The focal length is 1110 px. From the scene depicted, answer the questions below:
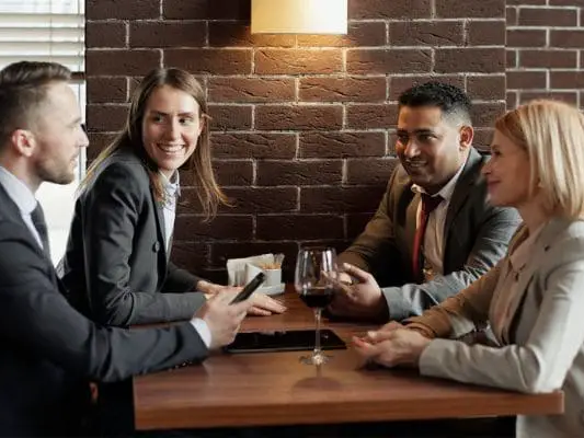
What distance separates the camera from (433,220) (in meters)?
3.29

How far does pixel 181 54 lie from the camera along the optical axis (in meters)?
3.72

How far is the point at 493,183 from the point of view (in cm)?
239

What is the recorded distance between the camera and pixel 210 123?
149 inches

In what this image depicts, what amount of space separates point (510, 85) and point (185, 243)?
1493 millimetres

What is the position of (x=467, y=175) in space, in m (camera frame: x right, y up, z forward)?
(0.50, 0.12, 3.19)

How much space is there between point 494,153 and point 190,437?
92 cm

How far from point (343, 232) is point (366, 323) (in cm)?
118

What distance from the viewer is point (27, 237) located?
7.17 ft

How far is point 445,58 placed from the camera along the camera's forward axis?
12.6ft

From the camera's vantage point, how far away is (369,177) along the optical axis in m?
3.86

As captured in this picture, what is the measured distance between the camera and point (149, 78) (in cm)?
310

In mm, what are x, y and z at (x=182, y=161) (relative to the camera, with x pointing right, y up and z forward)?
(-302, 158, 3069)

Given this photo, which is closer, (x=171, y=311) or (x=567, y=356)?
(x=567, y=356)

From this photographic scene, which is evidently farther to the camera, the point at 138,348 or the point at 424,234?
the point at 424,234

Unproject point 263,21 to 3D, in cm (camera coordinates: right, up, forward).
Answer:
(-9, 63, 355)

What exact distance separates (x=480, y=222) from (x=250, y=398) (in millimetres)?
1296

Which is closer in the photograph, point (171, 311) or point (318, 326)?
point (318, 326)

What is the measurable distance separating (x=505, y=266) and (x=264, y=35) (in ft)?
5.13

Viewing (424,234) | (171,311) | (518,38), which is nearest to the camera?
(171,311)

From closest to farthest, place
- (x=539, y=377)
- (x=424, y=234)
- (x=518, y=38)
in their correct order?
(x=539, y=377) < (x=424, y=234) < (x=518, y=38)

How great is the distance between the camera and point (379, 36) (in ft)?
12.5

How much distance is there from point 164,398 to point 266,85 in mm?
1938
